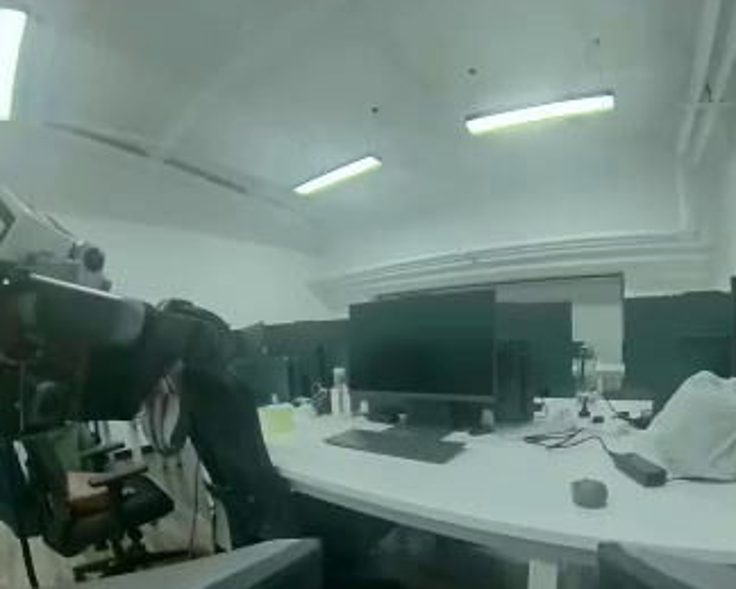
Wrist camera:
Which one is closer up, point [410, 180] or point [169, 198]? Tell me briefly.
Point [169, 198].
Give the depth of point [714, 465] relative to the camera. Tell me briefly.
Roughly 1.2 feet from the viewpoint.
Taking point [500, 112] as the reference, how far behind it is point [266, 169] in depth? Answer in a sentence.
Point [266, 169] is 7.1 feet farther back.
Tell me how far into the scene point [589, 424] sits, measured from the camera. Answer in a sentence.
I'd estimate 2.6 feet.
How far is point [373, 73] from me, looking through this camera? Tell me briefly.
Estimated at 10.3 feet.
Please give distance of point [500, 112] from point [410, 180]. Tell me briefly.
Estimated: 6.9 feet.
